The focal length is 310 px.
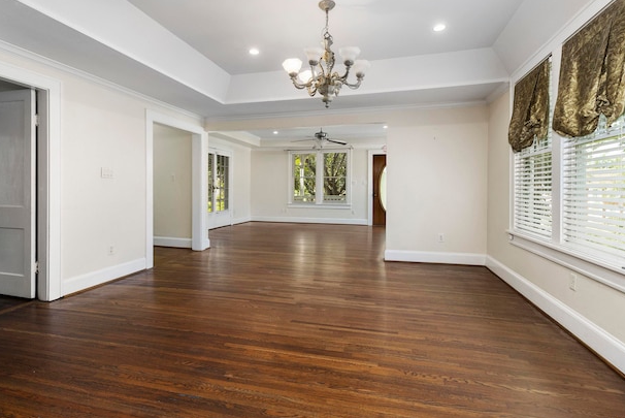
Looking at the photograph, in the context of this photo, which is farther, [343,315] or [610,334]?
[343,315]

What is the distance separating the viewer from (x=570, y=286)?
2521 mm

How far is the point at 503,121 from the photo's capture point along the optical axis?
393 cm

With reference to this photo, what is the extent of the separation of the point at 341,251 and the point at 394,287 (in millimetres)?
2087

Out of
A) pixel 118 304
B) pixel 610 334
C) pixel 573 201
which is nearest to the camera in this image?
pixel 610 334

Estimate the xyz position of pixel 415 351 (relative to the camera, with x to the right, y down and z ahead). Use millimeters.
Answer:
(727, 1010, 2207)

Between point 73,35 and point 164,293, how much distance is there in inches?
101

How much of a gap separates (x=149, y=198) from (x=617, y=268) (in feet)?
16.3

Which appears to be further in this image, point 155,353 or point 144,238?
point 144,238

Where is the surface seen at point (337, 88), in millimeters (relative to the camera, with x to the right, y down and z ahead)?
(236, -1137, 2888)

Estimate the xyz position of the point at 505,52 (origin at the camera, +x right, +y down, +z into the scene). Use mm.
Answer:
(2143, -1741, 3427)

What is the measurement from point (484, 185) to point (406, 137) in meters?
1.33

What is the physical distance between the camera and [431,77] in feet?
12.7

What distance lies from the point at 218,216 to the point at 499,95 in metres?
6.83

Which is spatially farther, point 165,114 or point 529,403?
point 165,114

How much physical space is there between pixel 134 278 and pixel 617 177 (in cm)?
488

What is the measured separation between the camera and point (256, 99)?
446 cm

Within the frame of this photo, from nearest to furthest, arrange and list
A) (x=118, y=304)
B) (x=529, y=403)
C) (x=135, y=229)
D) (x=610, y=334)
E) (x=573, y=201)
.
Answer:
(x=529, y=403)
(x=610, y=334)
(x=573, y=201)
(x=118, y=304)
(x=135, y=229)

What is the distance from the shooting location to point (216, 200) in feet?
26.7

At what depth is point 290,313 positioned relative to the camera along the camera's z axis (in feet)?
9.44

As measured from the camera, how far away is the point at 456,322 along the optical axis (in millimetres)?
2698

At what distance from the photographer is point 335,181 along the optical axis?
961 centimetres

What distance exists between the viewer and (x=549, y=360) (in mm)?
2110
